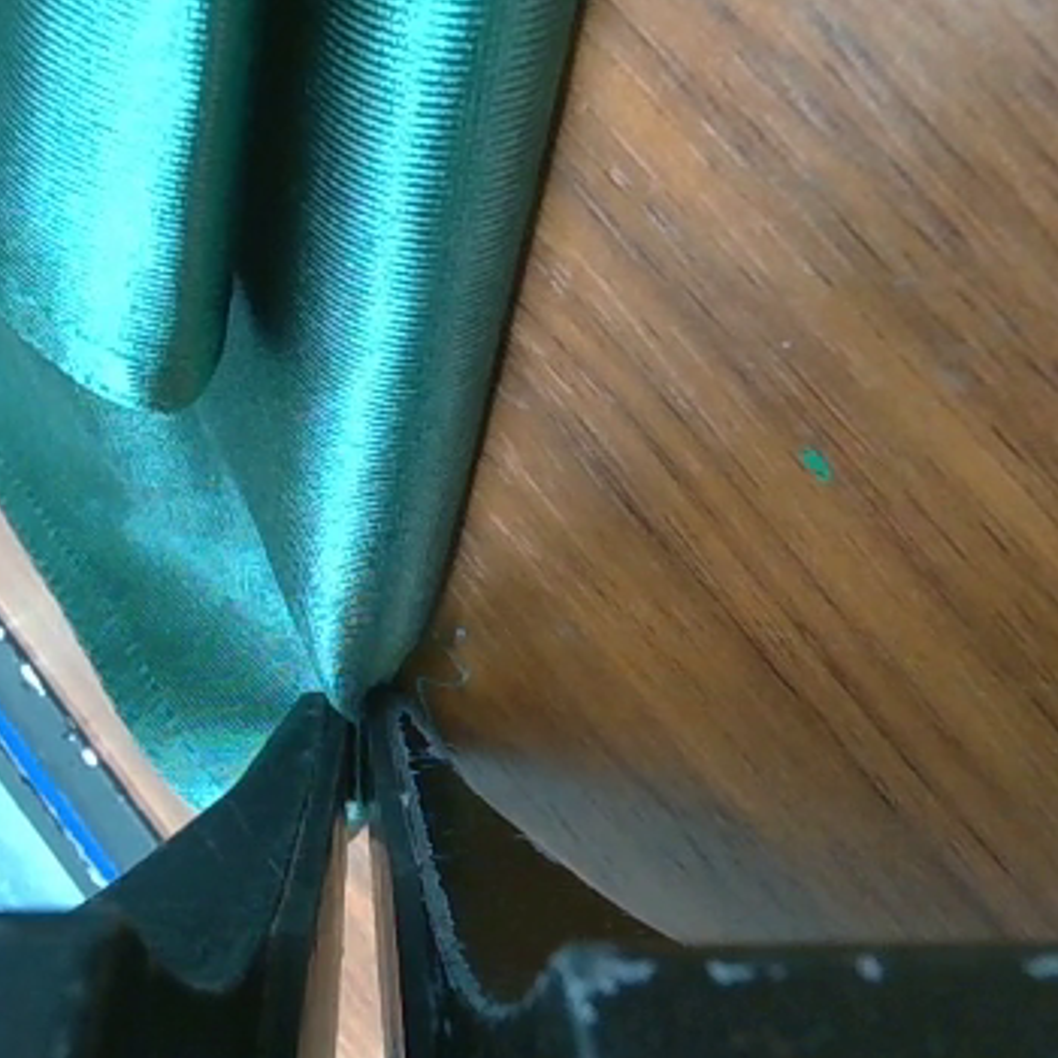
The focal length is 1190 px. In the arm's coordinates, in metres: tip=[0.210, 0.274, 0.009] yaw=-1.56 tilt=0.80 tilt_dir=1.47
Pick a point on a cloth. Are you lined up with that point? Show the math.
Cloth: at (152, 128)
Spot straight below the gripper: (374, 701)
Offset right in the image ≈ -0.011 m
Offset up in the image ≈ 0.076 m
Image right, in the arm's axes = (cos(yaw), sin(yaw)) = (cos(-1.56), sin(-1.56)) = (0.011, -1.000)
Image up, in the arm's axes = (-sin(yaw), cos(yaw)) = (1.000, 0.011)
Move = offset right × image right + offset up × image up = -0.011 × (0.011, -1.000) + 0.076 × (1.000, 0.011) = (0.076, 0.012) m
Target = tip + move = (0.210, 0.274) + (0.076, 0.012) = (0.286, 0.286) m
Length of the move = √(0.076² + 0.012²) = 0.077 m
Lined up (within 0.02 m)? 0.077 ≥ 0.02, so no
